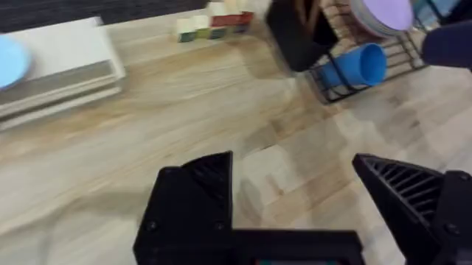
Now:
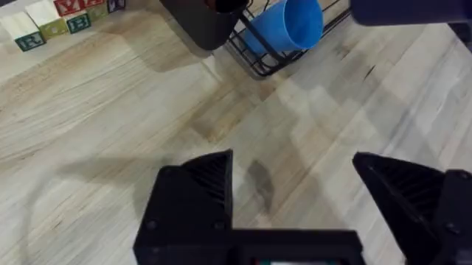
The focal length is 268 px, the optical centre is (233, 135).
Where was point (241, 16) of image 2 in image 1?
[327, 53]
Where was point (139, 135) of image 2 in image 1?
[234, 115]
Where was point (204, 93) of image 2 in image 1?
[283, 101]
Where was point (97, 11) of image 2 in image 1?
[230, 29]
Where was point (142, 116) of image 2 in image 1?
[238, 103]
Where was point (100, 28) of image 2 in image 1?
[226, 40]
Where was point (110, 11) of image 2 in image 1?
[236, 31]
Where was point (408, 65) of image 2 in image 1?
[452, 130]
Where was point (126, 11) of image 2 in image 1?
[244, 34]
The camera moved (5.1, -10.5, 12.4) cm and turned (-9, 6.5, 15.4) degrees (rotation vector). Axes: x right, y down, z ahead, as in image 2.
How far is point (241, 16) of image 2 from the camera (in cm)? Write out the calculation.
Same point in image 1: (327, 53)
Lens distortion: small
With the camera's turn undone = (327, 53) rotated by (9, -6.5, -15.4) degrees = (268, -12)
Shift in y = -12 − 16 = -28 px
Pixels from centre = -12 − 135 = -147 px
Depth = (focal length × move down − pixels from centre × move ahead) ÷ shift = (268 × (-10.5) − (-147) × 12.4) ÷ (-28) = (-2814 − (-1822.8)) ÷ (-28) = -991.2 ÷ (-28) = 35.4 cm
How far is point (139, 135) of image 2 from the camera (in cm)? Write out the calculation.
Same point in image 1: (234, 115)
Lens distortion: small
With the camera's turn undone = (234, 115) rotated by (9, -6.5, -15.4) degrees = (192, 77)
Shift in y = 77 − 135 = -58 px
Pixels from centre = 77 − 135 = -58 px
Depth = (focal length × move down − pixels from centre × move ahead) ÷ shift = (268 × (-10.5) − (-58) × 12.4) ÷ (-58) = (-2814 − (-719.2)) ÷ (-58) = -2094.8 ÷ (-58) = 36.1 cm
